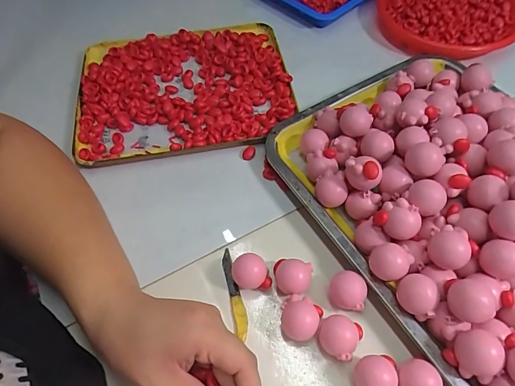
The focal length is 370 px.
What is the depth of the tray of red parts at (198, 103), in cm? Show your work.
Endpoints: (74, 110), (293, 79)
Real span ≈ 26.9 cm
Apparent span = sqrt((293 - 74)^2 + (110 - 79)^2) = 221 px
Depth = focal length * real span / apparent span = 370 * 26.9 / 221 = 45.0 cm
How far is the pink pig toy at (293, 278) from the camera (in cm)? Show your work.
Endpoints: (274, 272), (312, 272)
Real span ≈ 3.3 cm
Apparent span = 312 - 274 = 38 px
Depth = focal length * real span / apparent span = 370 * 3.3 / 38 = 32.1 cm
